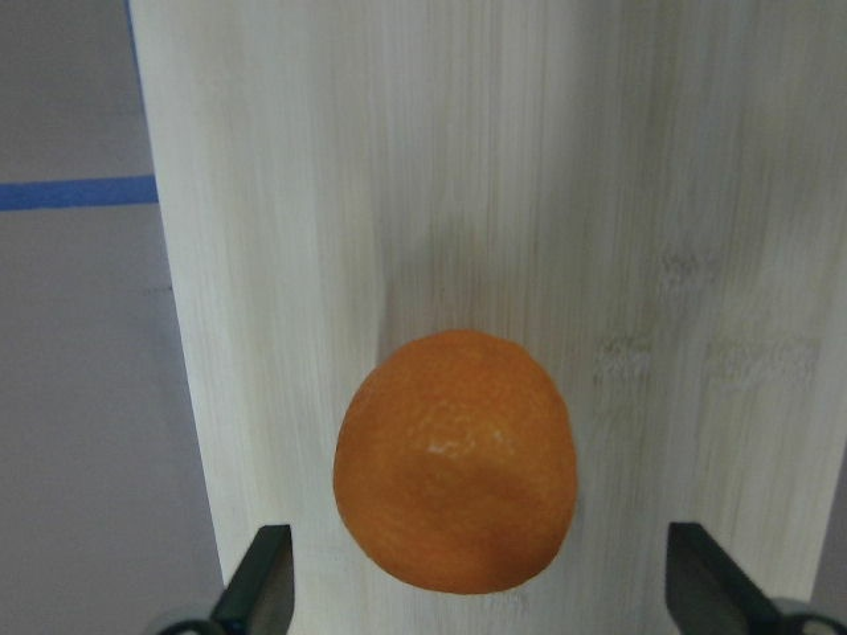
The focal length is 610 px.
Measured across, the small glossy orange comes to 57 mm.
